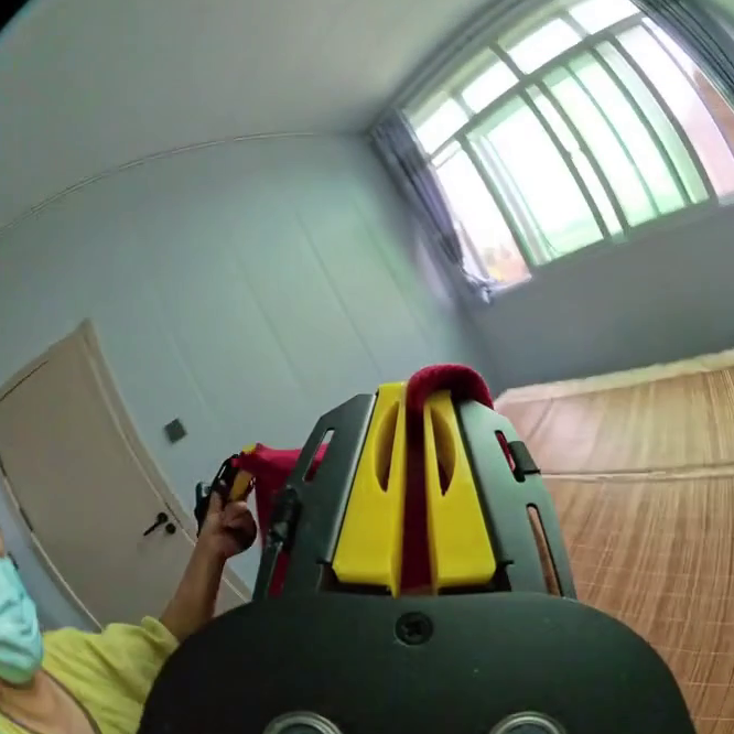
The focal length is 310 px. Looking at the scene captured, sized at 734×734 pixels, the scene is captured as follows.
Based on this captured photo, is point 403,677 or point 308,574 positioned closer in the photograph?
point 403,677

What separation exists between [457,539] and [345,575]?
1.05 inches

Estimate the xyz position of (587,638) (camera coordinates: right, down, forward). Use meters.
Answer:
(0.036, 0.046, 0.030)

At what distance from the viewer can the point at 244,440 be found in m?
1.679

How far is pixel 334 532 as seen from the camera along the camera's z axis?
0.067 meters

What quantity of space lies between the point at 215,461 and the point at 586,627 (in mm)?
1841

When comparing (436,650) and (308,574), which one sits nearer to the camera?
(436,650)

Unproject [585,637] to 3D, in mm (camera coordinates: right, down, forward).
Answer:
(36, 46, 31)

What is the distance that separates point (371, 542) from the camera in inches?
2.51

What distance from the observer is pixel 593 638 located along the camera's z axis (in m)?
0.030

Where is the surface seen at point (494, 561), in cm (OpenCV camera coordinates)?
(2.6, 4.2, 5.5)

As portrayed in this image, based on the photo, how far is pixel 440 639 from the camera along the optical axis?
3.8 centimetres

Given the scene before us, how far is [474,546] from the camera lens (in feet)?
0.193

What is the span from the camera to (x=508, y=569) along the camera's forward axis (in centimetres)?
5.2

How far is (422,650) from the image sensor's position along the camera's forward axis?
0.120 ft

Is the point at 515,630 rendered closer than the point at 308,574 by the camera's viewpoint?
Yes

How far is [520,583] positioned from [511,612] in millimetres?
12

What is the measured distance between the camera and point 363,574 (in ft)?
0.188
